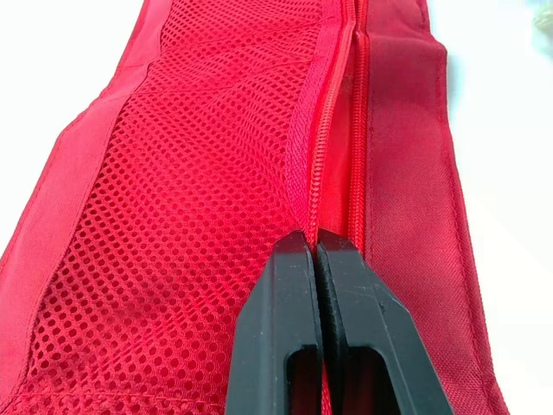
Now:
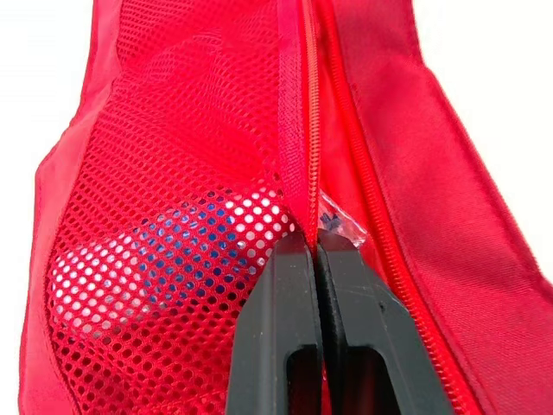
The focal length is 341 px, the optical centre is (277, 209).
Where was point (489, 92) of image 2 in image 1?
[540, 280]
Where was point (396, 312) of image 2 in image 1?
on the gripper
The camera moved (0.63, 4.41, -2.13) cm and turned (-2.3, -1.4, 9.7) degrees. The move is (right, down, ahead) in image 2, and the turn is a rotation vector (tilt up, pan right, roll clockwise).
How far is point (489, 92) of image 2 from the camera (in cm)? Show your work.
Same point in image 1: (540, 280)
Lens distortion: small
Without the rotation = (540, 280) rotated by (2.3, 1.4, -9.7) degrees = (559, 221)
Shift in y = 221 − 92 = 129 px
Pixels from centre = 221 − 209 = 12 px
Depth = (focal length × move down − pixels from centre × move ahead) / shift = (341 × 4.41 − 12 × (-2.13)) / 129 = (1503.81 − (-25.56)) / 129 = 1529.37 / 129 = 11.9 cm
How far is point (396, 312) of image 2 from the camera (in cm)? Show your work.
Same point in image 1: it moves with the camera, so can't triangulate
Depth ≈ 6.2 cm
